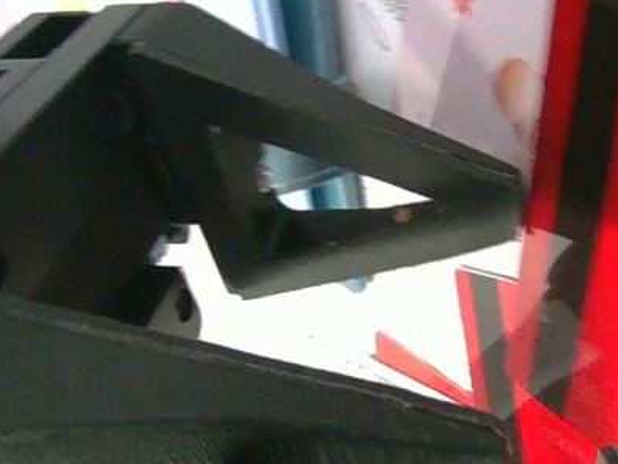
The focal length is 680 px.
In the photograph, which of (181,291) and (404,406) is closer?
(404,406)

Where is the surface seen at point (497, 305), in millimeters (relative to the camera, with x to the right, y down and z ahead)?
(42, 17, 147)

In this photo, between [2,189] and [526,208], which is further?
[526,208]

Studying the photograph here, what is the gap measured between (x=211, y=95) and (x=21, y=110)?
0.099ft

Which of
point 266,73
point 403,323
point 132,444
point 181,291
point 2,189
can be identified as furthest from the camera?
point 403,323

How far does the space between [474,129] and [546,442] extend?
0.072 m

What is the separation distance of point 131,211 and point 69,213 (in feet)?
0.068

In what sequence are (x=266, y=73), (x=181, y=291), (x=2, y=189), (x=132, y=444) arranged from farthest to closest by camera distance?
(x=181, y=291), (x=266, y=73), (x=2, y=189), (x=132, y=444)

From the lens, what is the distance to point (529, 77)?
11.9 cm

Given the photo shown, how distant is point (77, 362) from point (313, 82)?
67 mm

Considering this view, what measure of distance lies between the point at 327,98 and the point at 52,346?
6.5 centimetres

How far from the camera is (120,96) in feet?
0.436

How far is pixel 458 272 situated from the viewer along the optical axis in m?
0.158

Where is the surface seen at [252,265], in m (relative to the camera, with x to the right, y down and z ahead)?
(-0.012, 0.008, 0.157)

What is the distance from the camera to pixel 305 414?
0.271ft

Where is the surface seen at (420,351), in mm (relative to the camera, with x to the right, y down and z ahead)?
(31, 33, 184)

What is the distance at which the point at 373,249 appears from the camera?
142 mm

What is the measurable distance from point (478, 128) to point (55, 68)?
0.256 ft

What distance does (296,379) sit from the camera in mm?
85

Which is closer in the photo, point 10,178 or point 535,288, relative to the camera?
point 10,178

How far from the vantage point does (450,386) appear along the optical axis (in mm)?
176

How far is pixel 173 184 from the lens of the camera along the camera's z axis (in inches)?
5.85

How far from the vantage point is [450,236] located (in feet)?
0.435
